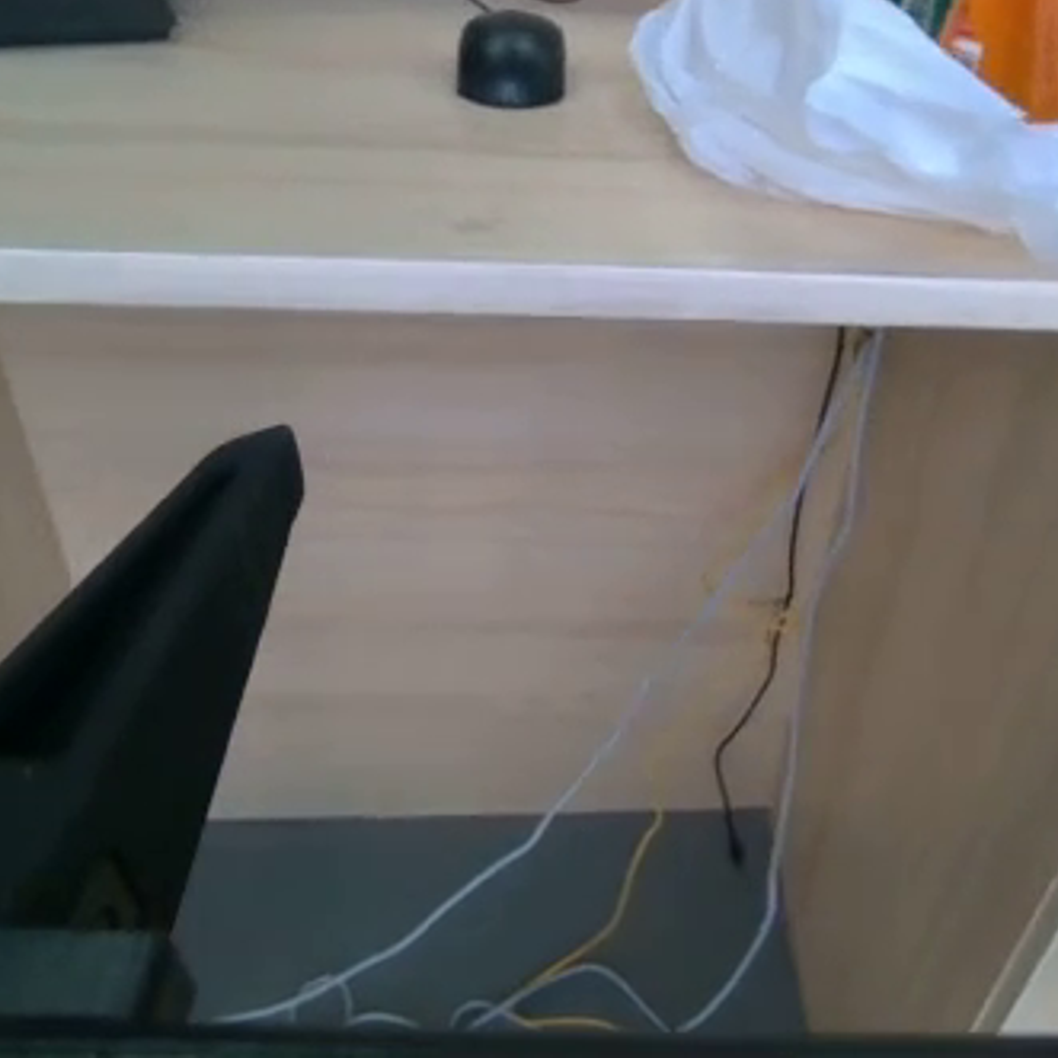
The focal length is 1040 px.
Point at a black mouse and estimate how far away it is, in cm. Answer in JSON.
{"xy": [516, 52], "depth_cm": 47.1}
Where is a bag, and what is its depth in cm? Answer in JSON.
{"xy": [813, 100], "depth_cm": 32.0}
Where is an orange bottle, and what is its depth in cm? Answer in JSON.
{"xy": [1034, 7], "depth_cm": 37.6}
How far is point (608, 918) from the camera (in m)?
1.177
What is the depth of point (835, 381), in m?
0.898
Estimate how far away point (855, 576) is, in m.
0.946
